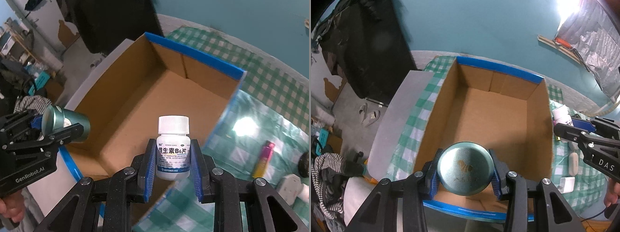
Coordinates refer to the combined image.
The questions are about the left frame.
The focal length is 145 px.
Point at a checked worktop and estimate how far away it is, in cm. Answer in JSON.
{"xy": [284, 120], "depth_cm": 24.7}
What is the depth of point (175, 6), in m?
0.821
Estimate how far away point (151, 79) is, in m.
0.359
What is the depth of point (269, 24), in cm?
49.1
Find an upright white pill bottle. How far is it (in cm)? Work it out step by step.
Pixel: (173, 147)
Endpoints: (156, 147), (190, 148)
Span in the image = √((190 - 156)² + (148 - 147)²) = 34 px
Actual span ≈ 2.5 cm
Depth = focal length · actual span / span in the image = 145 · 2.5 / 34 = 10.7 cm
